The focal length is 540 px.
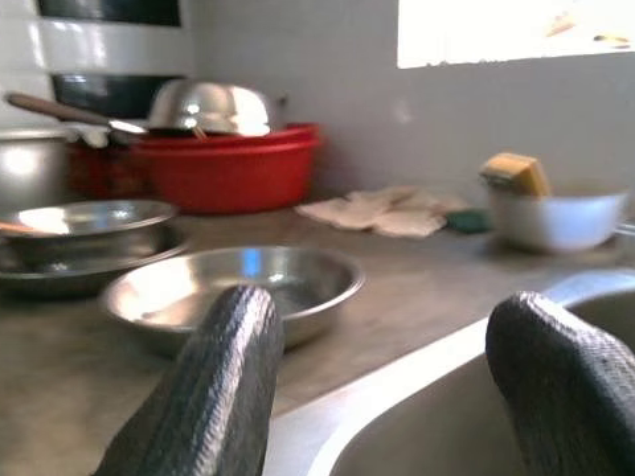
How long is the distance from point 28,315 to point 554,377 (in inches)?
16.22

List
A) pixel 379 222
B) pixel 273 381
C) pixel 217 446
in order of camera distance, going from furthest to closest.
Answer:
pixel 379 222 → pixel 273 381 → pixel 217 446

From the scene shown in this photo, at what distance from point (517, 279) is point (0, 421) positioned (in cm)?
37.3

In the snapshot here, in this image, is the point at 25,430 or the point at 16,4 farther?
the point at 16,4

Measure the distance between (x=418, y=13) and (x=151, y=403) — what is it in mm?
812

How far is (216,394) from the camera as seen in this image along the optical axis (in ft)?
0.215

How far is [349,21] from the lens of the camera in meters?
0.827

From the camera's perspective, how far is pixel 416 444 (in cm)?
28.0

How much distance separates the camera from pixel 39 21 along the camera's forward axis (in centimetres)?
99.6

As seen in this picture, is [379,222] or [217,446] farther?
[379,222]

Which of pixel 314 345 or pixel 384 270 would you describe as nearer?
pixel 314 345

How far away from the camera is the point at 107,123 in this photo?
0.701 m

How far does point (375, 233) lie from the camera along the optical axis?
61.8cm

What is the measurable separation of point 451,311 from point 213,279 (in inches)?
7.30

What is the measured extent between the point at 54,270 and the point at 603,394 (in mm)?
462

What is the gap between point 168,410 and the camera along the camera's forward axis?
0.063 meters

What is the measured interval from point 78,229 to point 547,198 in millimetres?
452

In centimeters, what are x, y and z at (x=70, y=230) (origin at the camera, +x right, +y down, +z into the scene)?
(-24.3, -0.7, 54.0)

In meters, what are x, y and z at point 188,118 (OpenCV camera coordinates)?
(-0.173, -0.161, 0.740)

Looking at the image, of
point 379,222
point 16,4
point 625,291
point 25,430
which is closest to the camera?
point 25,430

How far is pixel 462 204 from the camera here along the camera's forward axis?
689 millimetres

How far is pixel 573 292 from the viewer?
404 mm

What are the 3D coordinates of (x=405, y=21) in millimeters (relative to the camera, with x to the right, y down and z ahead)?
(126, -307, 772)
